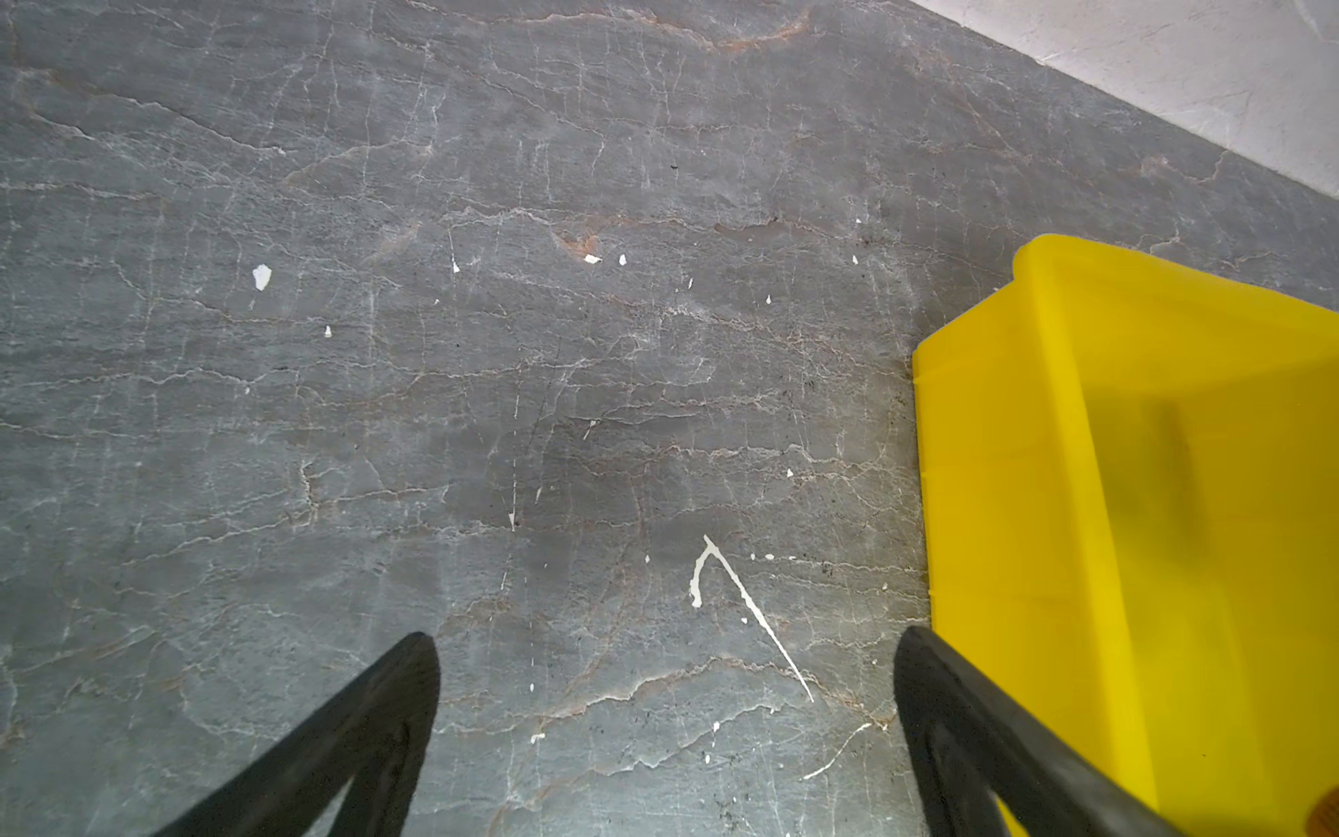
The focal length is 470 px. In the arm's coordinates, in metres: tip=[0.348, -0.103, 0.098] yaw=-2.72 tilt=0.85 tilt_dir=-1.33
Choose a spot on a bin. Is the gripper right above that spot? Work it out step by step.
Bin: at (1127, 399)
Going straight down, the gripper lands at: (615, 642)
Error right in the image ~ 0.273 m
Error up in the image ~ 0.105 m
Image right, in the arm's axes = (cos(yaw), sin(yaw)) = (cos(-2.72), sin(-2.72)) = (-0.912, -0.409)
Image up, in the arm's axes = (-sin(yaw), cos(yaw)) = (0.409, -0.912)
Move = error right * image right + error up * image up = 0.273 * (-0.912, -0.409) + 0.105 * (0.409, -0.912) = (-0.206, -0.207) m
Goal = tip + move = (0.348, -0.103) + (-0.206, -0.207) = (0.142, -0.310) m
Distance to move = sqrt((-0.206)**2 + (-0.207)**2) = 0.292 m
Lined up (within 0.02 m)? 0.292 >= 0.02, so no
